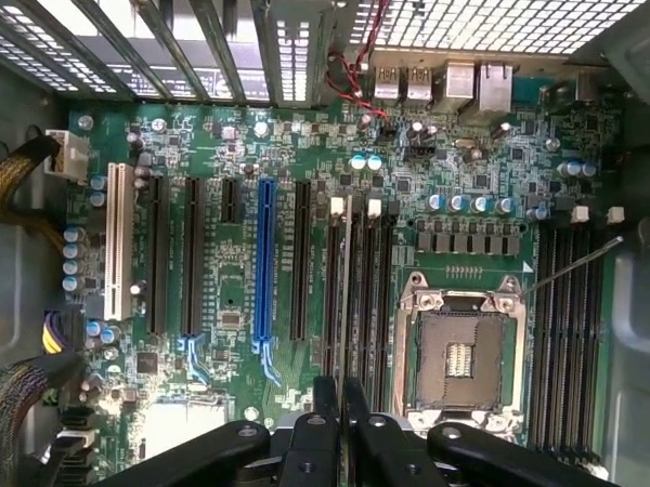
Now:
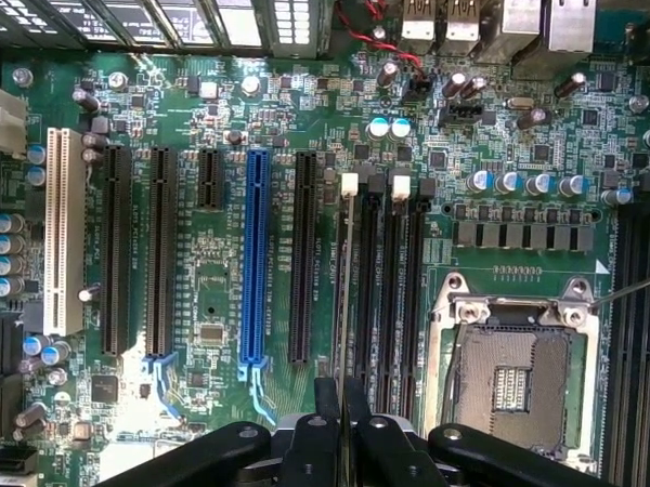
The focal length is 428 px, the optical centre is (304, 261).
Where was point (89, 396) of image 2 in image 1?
[135, 368]
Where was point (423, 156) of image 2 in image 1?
[392, 183]
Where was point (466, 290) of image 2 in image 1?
[425, 285]
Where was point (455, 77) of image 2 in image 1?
[414, 125]
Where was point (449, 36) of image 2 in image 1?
[409, 95]
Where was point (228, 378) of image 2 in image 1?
[243, 353]
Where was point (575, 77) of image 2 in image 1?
[503, 126]
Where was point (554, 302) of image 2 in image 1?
[491, 294]
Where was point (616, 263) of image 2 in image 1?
[538, 264]
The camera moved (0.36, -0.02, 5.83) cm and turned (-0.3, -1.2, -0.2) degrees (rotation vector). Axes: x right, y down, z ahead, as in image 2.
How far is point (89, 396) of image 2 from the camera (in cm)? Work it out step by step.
In image 1: (135, 368)
Lens distortion: small
Corrected for the turn = (135, 368) rotated by (0.3, 1.2, 0.2) degrees = (145, 364)
Parallax in x = 145 - 89 = 56 px
Pixels from centre = 145 - 304 = -159 px
Depth = (focal length * move right - pixels from centre * move ahead) / parallax = (428 * 0.36 - (-159) * 5.83) / 56 = (154.08 - (-926.97)) / 56 = 1081.05 / 56 = 19.3 cm
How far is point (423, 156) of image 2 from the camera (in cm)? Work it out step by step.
In image 1: (392, 183)
Lens distortion: small
Corrected for the turn = (392, 183) rotated by (0.3, 1.2, 0.2) degrees = (402, 181)
Parallax in y = 181 - 156 = 25 px
Pixels from centre = 181 - 261 = -80 px
Depth = (focal length * move down - pixels from centre * move ahead) / parallax = (428 * (-0.02) - (-80) * 5.83) / 25 = (-8.56 - (-466.4)) / 25 = 457.84 / 25 = 18.3 cm
